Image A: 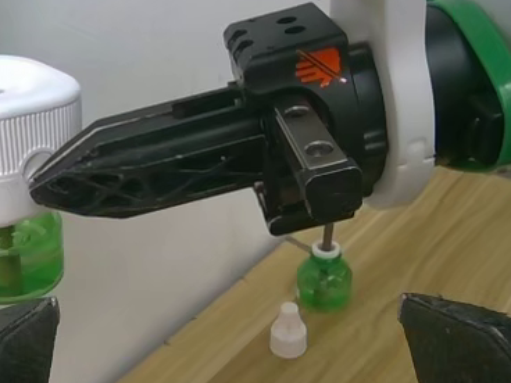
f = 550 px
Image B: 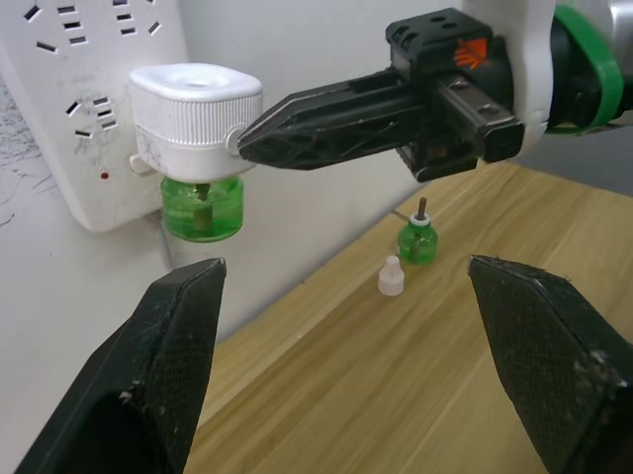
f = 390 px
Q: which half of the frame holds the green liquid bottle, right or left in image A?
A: left
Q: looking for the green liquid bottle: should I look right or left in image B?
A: left
